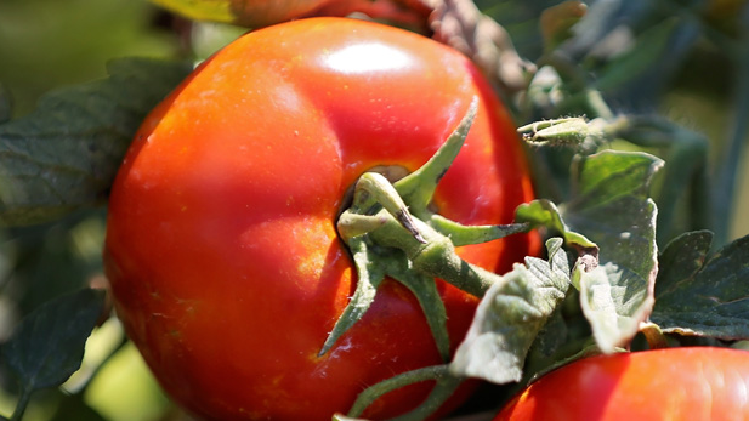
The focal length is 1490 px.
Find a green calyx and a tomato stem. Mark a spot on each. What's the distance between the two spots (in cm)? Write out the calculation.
Green calyx: pixel (412, 242), depth: about 25.0 cm
Tomato stem: pixel (409, 235), depth: about 24.9 cm
Gap in the image plane: about 0.1 cm
Depth gap = 25.0 - 24.9 = 0.1 cm
Total distance = sqrt(gap in the image plane^2 + depth gap^2) = sqrt(0.1^2 + 0.1^2) = 0.1 cm
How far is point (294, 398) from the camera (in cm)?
25.6
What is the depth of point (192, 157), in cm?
25.0
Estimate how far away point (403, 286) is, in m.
0.256
